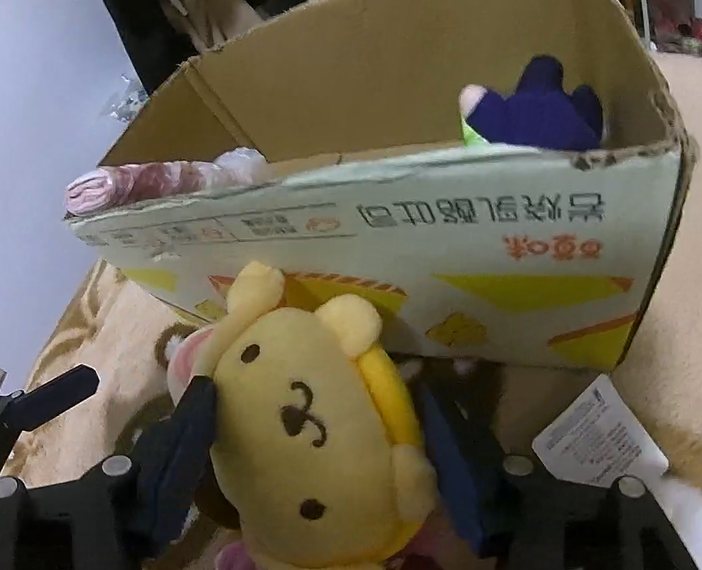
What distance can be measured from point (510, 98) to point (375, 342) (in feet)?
0.316

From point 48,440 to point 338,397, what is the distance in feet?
1.074

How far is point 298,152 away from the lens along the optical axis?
28.7cm

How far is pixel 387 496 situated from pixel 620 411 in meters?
0.100

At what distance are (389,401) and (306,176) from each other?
64mm

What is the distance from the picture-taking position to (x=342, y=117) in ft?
0.812

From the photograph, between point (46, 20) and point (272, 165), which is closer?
point (272, 165)

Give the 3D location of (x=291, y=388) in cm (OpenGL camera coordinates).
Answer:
(-1.6, -2.8, -10.6)

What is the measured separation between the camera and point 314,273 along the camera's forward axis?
0.438 ft

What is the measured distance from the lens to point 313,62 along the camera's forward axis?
21.4 centimetres

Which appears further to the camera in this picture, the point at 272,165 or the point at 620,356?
the point at 272,165

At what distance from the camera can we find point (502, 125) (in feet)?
0.421

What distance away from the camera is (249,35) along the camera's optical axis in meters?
0.206

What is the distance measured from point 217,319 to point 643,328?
0.703 feet

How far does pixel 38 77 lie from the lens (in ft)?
2.530

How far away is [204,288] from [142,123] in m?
0.117

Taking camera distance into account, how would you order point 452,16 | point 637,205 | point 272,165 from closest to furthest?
point 637,205
point 452,16
point 272,165

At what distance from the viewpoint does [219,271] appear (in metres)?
0.155

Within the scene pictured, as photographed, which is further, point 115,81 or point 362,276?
point 115,81

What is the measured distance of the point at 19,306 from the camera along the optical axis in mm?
878

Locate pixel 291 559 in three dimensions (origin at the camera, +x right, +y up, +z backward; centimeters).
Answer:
(-1.5, -7.6, -9.5)

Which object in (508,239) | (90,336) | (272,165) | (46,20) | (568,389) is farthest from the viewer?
(46,20)

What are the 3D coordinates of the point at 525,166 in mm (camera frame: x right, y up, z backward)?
(33, 22, -69)
